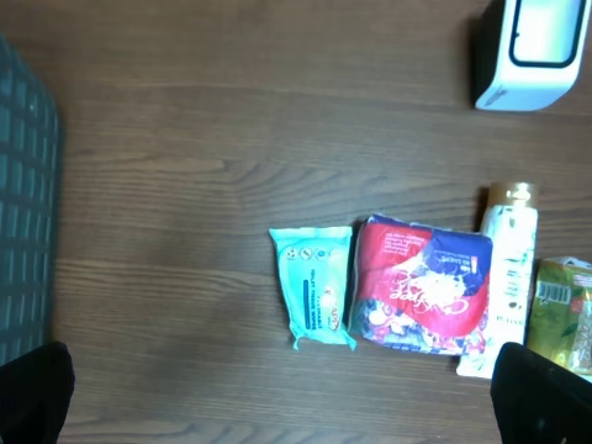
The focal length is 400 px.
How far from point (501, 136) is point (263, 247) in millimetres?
310

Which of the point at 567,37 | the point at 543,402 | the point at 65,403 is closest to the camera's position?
the point at 543,402

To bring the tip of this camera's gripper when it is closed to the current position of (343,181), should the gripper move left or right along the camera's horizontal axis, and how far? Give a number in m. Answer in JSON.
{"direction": "right", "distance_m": 0.059}

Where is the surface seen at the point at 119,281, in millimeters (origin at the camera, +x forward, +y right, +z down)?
(424, -192, 65)

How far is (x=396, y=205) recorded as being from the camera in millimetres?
462

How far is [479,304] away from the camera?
399mm

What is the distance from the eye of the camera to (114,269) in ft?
1.393

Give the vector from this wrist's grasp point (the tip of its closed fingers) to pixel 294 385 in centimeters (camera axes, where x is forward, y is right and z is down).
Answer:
(33.4, 0.3, 14.1)

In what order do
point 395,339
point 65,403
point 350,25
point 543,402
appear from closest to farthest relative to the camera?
point 543,402, point 65,403, point 395,339, point 350,25

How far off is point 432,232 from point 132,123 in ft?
1.133

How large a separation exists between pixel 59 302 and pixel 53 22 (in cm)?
32.3

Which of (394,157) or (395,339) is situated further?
(394,157)

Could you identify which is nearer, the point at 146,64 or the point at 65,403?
the point at 65,403

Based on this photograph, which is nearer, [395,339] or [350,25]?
[395,339]

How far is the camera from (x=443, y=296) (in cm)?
39.3

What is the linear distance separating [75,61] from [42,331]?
30.1 centimetres

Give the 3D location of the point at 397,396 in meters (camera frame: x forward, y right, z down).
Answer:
(0.438, 0.110, 0.189)

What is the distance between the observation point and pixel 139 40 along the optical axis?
0.458 metres

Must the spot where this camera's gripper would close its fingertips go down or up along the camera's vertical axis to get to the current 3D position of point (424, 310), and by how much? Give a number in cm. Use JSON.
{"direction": "down", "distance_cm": 5.0}

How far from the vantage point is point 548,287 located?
0.444 metres

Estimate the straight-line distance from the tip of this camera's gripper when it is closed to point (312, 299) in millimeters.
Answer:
316

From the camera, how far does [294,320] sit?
0.407 meters

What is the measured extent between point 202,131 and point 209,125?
1.0 cm

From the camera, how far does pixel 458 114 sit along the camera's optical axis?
482mm

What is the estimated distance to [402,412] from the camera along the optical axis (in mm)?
437

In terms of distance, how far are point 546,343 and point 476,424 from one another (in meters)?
0.115

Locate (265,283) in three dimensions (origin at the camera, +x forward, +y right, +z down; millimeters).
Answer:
(438, -34, 67)
